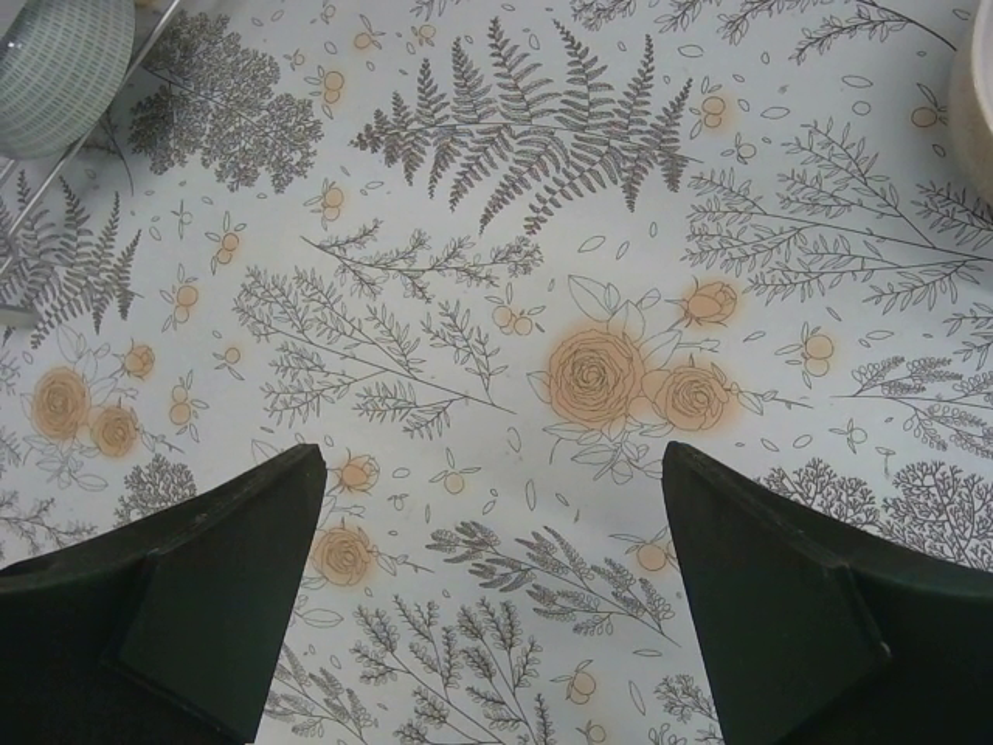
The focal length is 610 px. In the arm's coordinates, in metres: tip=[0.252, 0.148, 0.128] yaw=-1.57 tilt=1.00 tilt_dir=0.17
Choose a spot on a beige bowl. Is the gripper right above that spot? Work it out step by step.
Beige bowl: pixel (970, 104)
Going straight down, the gripper lands at: (564, 453)
Gap right in the image ≈ 0.133 m
Gap up in the image ≈ 0.105 m
Image right, in the arm's axes = (cos(yaw), sin(yaw)) = (cos(-1.57), sin(-1.57)) = (0.001, -1.000)
Image up, in the arm's axes = (-sin(yaw), cos(yaw)) = (1.000, 0.001)
Move = gap right · image right + gap up · image up = 0.133 · (0.001, -1.000) + 0.105 · (1.000, 0.001) = (0.105, -0.133) m
Target = tip + move = (0.252, 0.148) + (0.105, -0.133) = (0.357, 0.015) m
Distance to move = √(0.105² + (-0.133)²) = 0.169 m
Lined up (within 0.02 m)? 0.169 ≥ 0.02, so no
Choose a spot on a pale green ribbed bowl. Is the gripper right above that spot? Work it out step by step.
Pale green ribbed bowl: pixel (67, 47)
Going straight down, the gripper lands at: (564, 453)
Gap right in the image ≈ -0.205 m
Gap up in the image ≈ 0.175 m
Image right, in the arm's axes = (cos(yaw), sin(yaw)) = (cos(-1.57), sin(-1.57)) = (0.001, -1.000)
Image up, in the arm's axes = (-sin(yaw), cos(yaw)) = (1.000, 0.001)
Move = gap right · image right + gap up · image up = -0.205 · (0.001, -1.000) + 0.175 · (1.000, 0.001) = (0.175, 0.205) m
Target = tip + move = (0.252, 0.148) + (0.175, 0.205) = (0.427, 0.353) m
Distance to move = √(0.175² + 0.205²) = 0.270 m
Lined up (within 0.02 m)? 0.270 ≥ 0.02, so no
